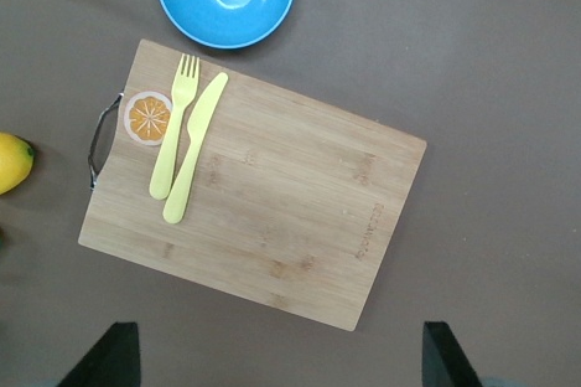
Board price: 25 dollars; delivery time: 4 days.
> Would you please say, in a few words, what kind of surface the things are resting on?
A plain grey-brown surface
> Do you know how wide the cutting board at (x=253, y=182) is? Give it in centimetres.
~32.6cm
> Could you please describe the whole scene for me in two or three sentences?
A wooden board with a metal handle lies at an angle on a plain surface, with a pale yellow fork and knife and an orange citrus slice on it. Part of a blue dish shows at the top, and a yellow, lemon-like fruit is partly visible at the left edge. Two dark shapes, likely the gripper's fingers, show at the bottom.
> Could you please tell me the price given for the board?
25 dollars
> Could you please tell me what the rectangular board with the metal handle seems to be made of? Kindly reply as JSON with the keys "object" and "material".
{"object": "rectangular board", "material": "wood, possibly bamboo"}
